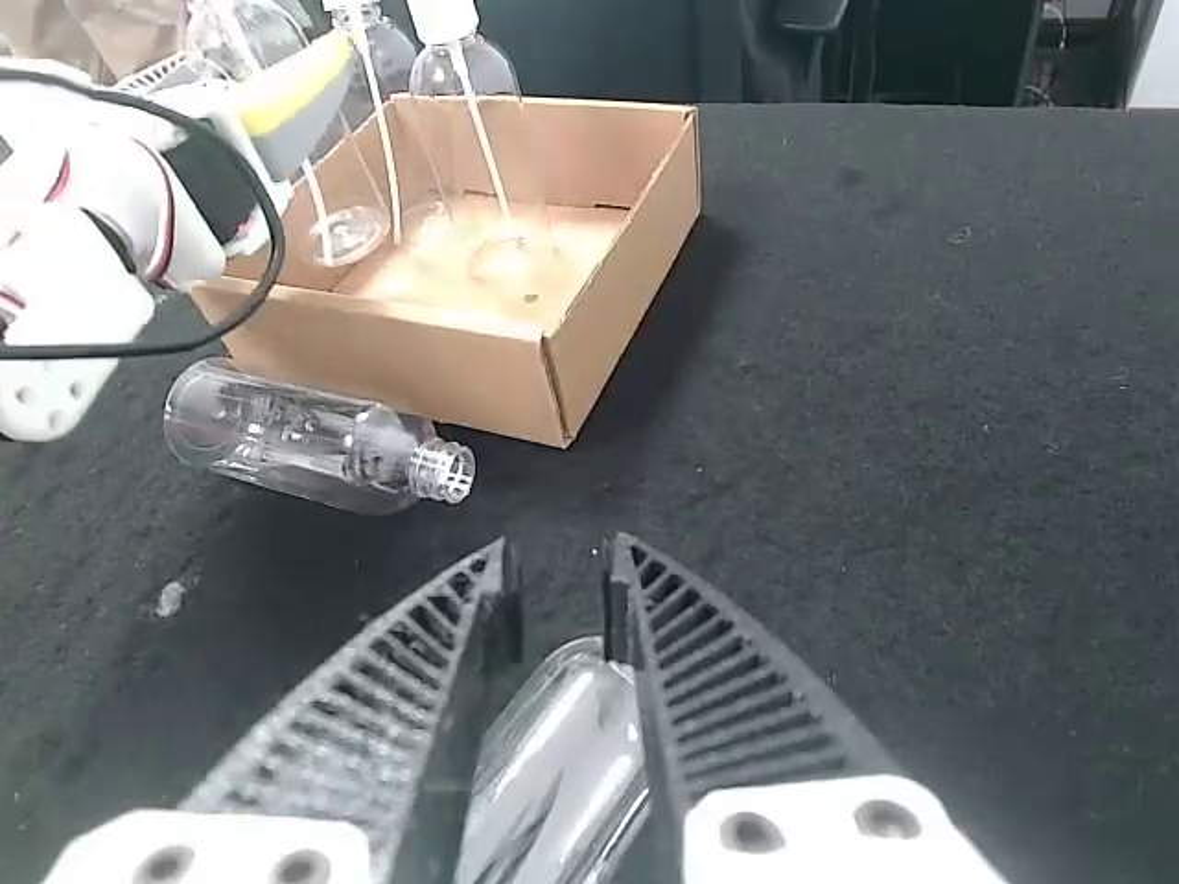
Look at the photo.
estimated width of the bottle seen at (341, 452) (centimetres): 3.7
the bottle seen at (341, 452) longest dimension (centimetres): 10.8
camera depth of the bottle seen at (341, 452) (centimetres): 26.0
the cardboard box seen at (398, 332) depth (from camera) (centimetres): 26.5
